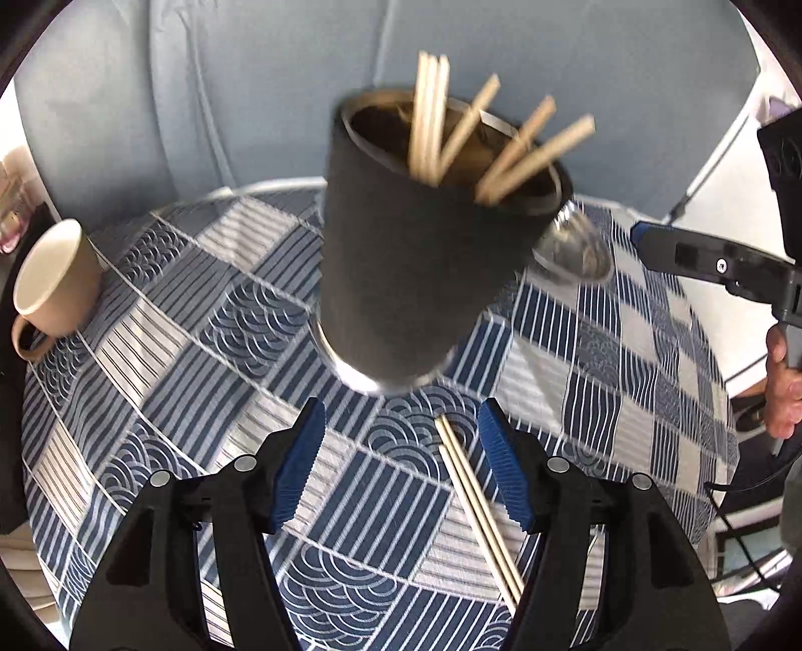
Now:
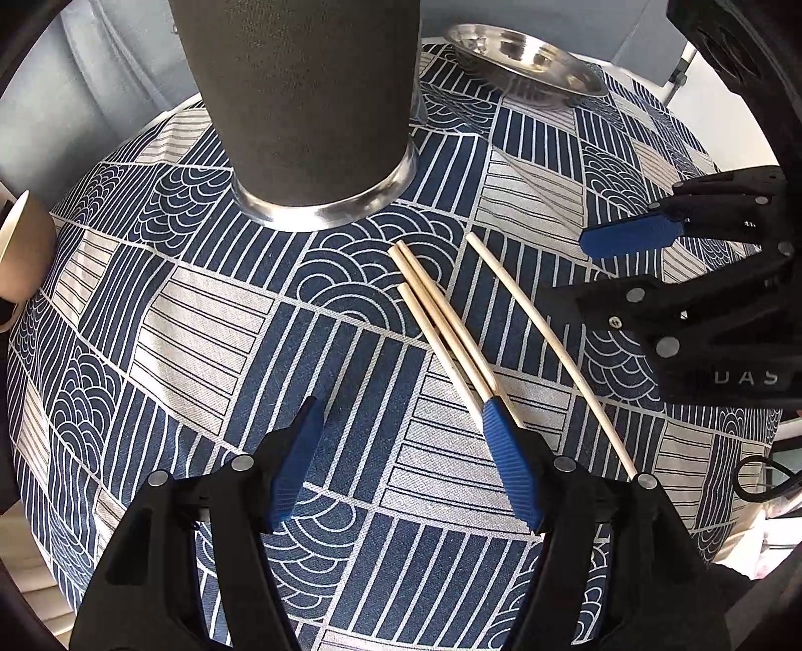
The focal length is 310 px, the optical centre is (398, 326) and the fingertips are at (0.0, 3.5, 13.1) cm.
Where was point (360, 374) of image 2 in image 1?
[408, 503]
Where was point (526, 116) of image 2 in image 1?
[542, 294]
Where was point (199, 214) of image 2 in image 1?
[278, 345]
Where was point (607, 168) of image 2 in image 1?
[593, 342]
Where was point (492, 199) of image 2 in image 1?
[505, 382]
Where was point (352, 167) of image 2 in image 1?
[422, 350]
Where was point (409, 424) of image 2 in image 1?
[436, 535]
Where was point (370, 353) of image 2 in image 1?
[416, 491]
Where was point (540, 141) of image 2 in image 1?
[548, 322]
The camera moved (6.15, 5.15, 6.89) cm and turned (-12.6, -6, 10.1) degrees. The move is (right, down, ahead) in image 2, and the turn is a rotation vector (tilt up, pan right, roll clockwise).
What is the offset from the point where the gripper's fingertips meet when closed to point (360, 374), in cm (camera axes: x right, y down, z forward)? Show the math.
In image 1: (408, 503)
Lens distortion: too large to triangulate
Depth by eye ~ 13.3 cm
Right of the camera = (x - centre x) * depth / focal length = (360 - 398) * 13.3 / 310 = -1.6 cm
Down from the camera = (y - centre y) * depth / focal length = (374 - 326) * 13.3 / 310 = 2.1 cm
From the fingertips = (right, down, depth) - fingertips = (-1.6, 2.1, 13.3) - (0.0, 3.5, 13.1) = (-1.6, -1.4, 0.2) cm
Between the fingers? maybe
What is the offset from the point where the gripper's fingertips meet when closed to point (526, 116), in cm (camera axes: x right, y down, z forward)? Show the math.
In image 1: (542, 294)
Lens distortion: too large to triangulate
Depth by eye ~ 20.4 cm
Right of the camera ~ 11.0 cm
Down from the camera ~ -18.0 cm
From the fingertips = (right, down, depth) - fingertips = (11.0, -18.0, 20.4) - (0.0, 3.5, 13.1) = (11.0, -21.5, 7.3) cm
Between the fingers? no
